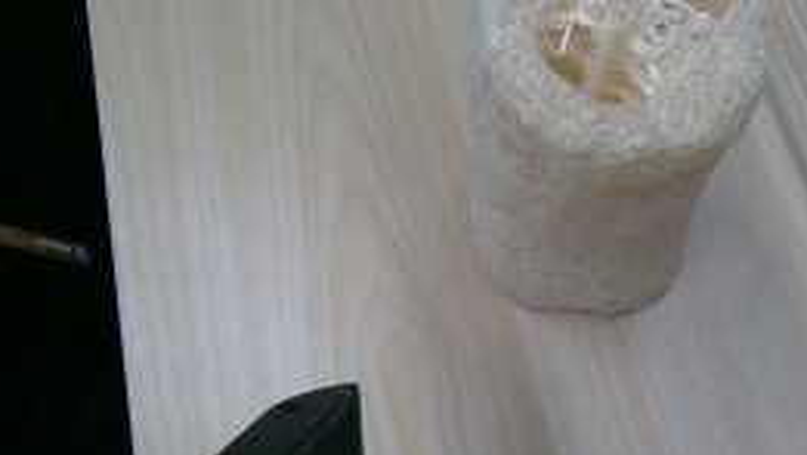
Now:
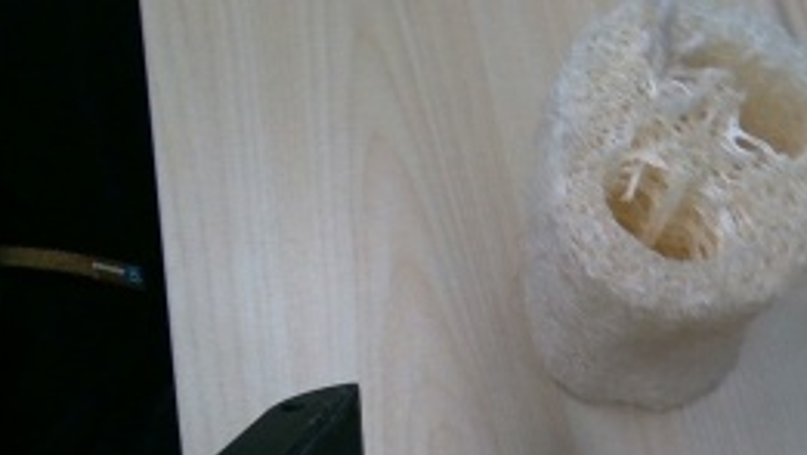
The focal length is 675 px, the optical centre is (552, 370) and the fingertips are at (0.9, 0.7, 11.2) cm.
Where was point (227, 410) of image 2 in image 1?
[177, 359]
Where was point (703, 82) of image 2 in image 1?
out of view
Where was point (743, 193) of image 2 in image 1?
[670, 49]
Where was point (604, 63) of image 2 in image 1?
out of view
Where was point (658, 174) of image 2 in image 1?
[588, 31]
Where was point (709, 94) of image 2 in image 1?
out of view
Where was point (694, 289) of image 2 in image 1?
[626, 131]
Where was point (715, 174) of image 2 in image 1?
[643, 31]
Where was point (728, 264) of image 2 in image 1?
[658, 109]
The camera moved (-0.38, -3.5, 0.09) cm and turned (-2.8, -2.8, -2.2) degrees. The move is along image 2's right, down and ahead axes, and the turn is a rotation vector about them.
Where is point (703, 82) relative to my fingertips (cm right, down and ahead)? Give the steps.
Same point in image 1: out of view, so can't triangulate
Depth by eye ≈ 12.6 cm
Right of the camera = (x - centre x) * depth / focal length = (703 - 552) * 12.6 / 675 = 2.8 cm
Down from the camera = (y - centre y) * depth / focal length = (82 - 370) * 12.6 / 675 = -5.4 cm
From the fingertips = (right, down, depth) - fingertips = (2.8, -5.4, 12.6) - (0.9, 0.7, 11.2) = (1.9, -6.1, 1.4) cm
Would closing now pinch that exact spot? no
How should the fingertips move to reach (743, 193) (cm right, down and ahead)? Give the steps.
Same point in image 1: (670, 49)
Lens distortion: small
Without the rotation = (670, 49) rotated by (2.8, 2.8, 2.2) degrees = (721, 10)
Disparity in y = 10 - 193 = -183 px
Pixels from centre = 10 - 370 = -360 px
Depth = (focal length * move down - pixels from centre * move ahead) / disparity = (675 * (-3.5) - (-360) * 0.09) / (-183) = (-2362.5 - (-32.4)) / (-183) = -2330.1 / (-183) = 12.7 cm
Right of the camera = (x - centre x) * depth / focal length = (743 - 552) * 12.7 / 675 = 3.6 cm
Down from the camera = (y - centre y) * depth / focal length = (193 - 370) * 12.7 / 675 = -3.3 cm
From the fingertips = (right, down, depth) - fingertips = (3.6, -3.3, 12.7) - (0.9, 0.7, 11.2) = (2.7, -4.0, 1.5) cm
Would closing now pinch that exact spot? no
